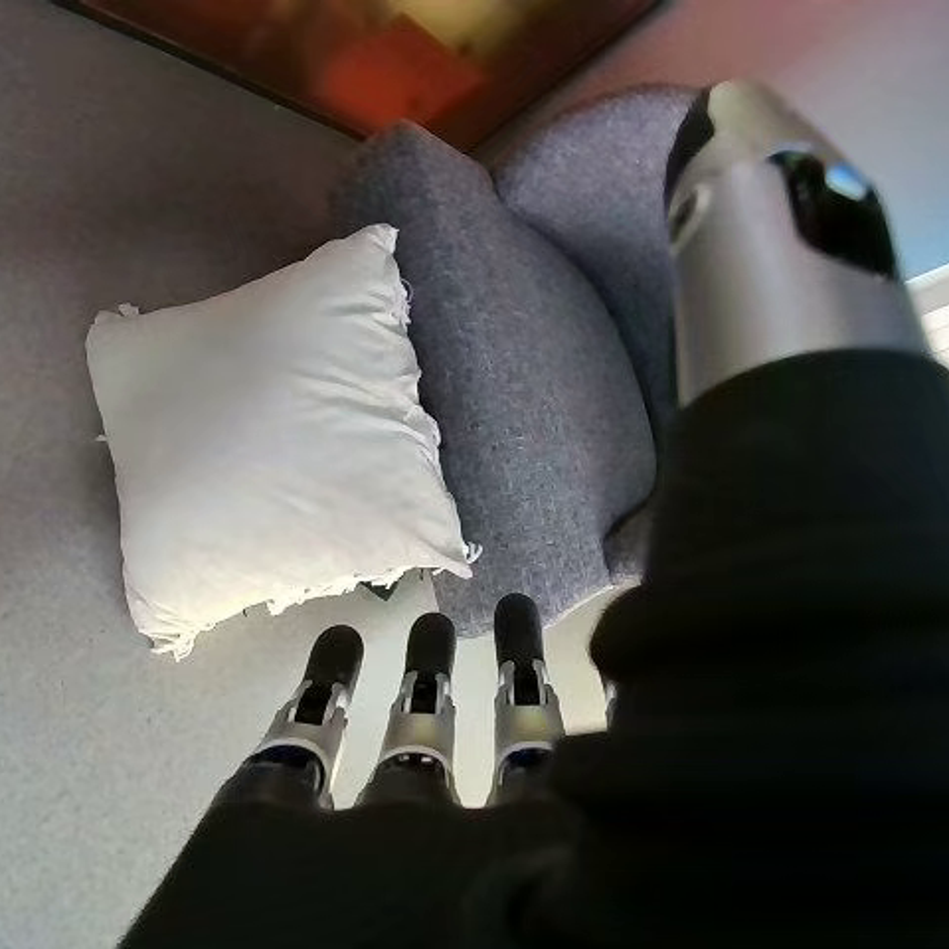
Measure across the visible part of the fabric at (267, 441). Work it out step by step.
Physical size ≈ 33.2 cm
Endpoints: (232, 291), (304, 599)
Size in pixels = √((304 - 232)² + (599 - 291)²) = 316 px
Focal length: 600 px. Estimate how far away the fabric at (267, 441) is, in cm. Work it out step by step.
Distance from the camera = focal length · physical size / size in pixels = 600 · 33.2 / 316 = 63.0 cm
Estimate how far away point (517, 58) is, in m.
1.234
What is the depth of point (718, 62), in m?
1.181
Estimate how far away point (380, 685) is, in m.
0.874
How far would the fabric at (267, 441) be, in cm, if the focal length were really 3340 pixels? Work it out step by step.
Distance from the camera = focal length · physical size / size in pixels = 3340 · 33.2 / 316 = 350.9 cm
